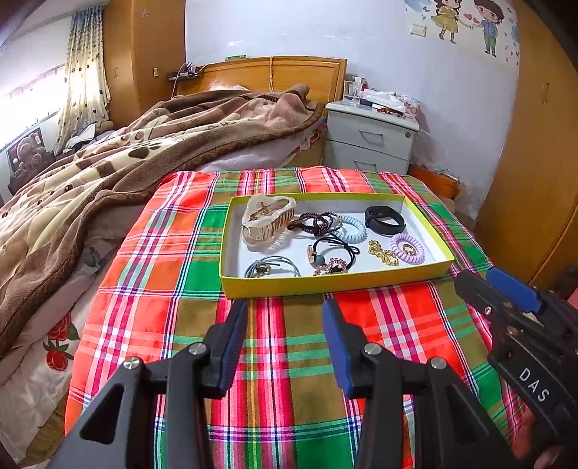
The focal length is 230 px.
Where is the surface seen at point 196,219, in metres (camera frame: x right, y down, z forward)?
(-0.139, -0.024, 0.326)

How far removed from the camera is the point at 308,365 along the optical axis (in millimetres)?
175

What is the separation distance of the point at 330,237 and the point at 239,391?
0.704ft

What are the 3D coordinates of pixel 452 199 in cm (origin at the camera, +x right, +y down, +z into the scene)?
(91.8, -20.7, 103.5)

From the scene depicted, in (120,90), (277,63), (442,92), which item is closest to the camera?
(442,92)

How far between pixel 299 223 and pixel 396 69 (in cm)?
132.3

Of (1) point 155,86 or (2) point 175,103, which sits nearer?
(2) point 175,103

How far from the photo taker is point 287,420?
13.5cm

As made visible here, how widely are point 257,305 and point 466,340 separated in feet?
0.799

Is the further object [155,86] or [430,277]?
[155,86]

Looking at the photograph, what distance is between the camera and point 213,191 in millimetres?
386

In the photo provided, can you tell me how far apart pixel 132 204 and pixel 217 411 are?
44.4 cm

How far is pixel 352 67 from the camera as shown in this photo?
1087mm

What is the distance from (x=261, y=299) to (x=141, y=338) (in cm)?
13.4

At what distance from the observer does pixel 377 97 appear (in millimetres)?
913

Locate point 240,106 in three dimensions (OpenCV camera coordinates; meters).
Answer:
(-0.244, -0.670, 1.032)

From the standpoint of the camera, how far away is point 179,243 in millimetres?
284

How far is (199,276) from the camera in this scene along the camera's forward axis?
0.244 m

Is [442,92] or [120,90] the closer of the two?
[442,92]

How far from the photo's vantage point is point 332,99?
3.763ft

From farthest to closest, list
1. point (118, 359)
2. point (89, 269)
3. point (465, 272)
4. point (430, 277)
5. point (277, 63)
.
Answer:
1. point (277, 63)
2. point (89, 269)
3. point (430, 277)
4. point (118, 359)
5. point (465, 272)

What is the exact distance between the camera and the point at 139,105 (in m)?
1.356

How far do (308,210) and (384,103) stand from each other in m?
0.916
